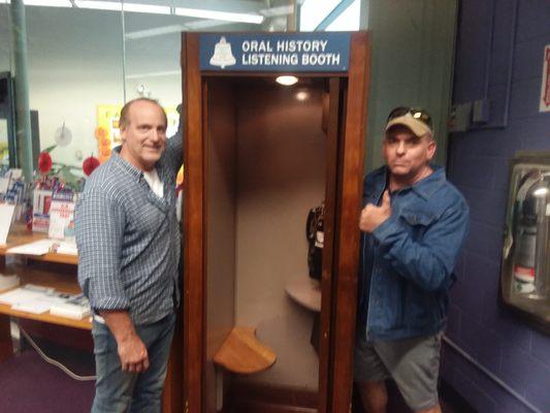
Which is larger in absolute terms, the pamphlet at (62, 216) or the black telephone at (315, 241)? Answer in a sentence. The larger object between the pamphlet at (62, 216) and the black telephone at (315, 241) turns out to be the black telephone.
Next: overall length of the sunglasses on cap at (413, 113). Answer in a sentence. Along its longest axis, the sunglasses on cap at (413, 113) measures 0.15 m.
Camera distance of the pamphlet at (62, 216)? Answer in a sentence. The pamphlet at (62, 216) appears at a camera distance of 2.56 m.
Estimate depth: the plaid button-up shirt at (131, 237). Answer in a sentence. The z-distance from the camera to the plaid button-up shirt at (131, 237) is 1.90 m.
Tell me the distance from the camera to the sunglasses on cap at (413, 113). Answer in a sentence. The depth of the sunglasses on cap at (413, 113) is 1.97 m.
